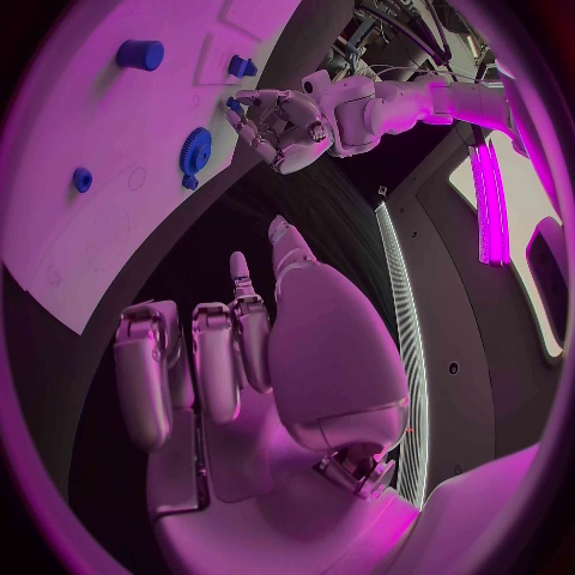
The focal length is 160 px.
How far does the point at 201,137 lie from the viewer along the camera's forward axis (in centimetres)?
16.7

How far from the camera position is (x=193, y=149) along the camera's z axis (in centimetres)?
16.6

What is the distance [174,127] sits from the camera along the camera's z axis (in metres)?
0.126

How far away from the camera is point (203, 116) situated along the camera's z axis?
157 mm
